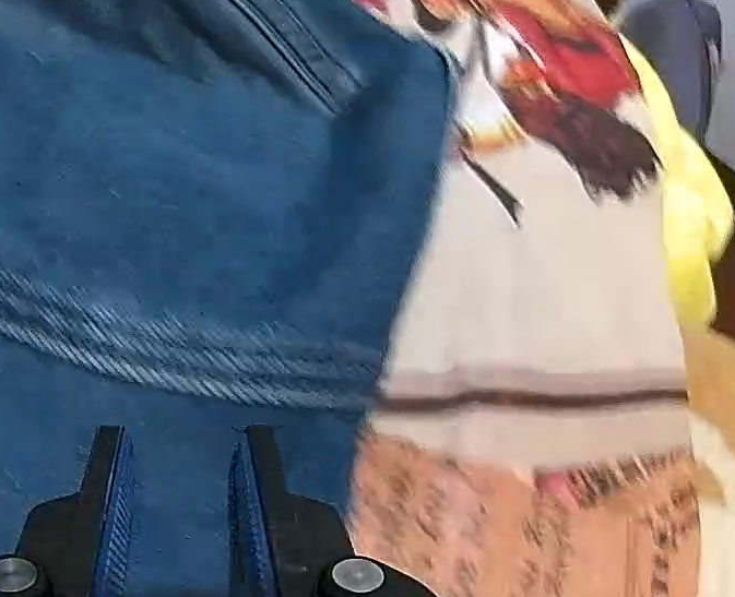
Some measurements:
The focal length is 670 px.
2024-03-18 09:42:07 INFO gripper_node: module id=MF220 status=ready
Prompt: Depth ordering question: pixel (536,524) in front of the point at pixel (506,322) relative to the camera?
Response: Yes

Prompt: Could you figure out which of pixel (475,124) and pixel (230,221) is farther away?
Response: Pixel (475,124)

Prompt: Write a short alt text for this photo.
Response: A black two-jawed gripper in front of a blue fabric item and a pale printed cloth, with other fabrics behind.

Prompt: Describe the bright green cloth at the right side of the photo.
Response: The bright cloth at the right side is yellow rather than green, and it is only partly visible behind the printed fabric.

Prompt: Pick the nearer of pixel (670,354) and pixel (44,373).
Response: Pixel (44,373)

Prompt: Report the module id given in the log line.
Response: The module id is MF220.

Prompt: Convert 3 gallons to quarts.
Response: 3 gallons is 12 quarts.

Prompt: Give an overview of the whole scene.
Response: A close view shows a blue fabric item with a pale diagonal-striped band on the left, next to a cream cloth printed with colourful artwork, a dark stripe and an orange-toned area with writing-like marks. Something bright yellow and some darker material are partly visible behind them on the right. The two black jaws of a gripper with blue inner faces reach in from the bottom.

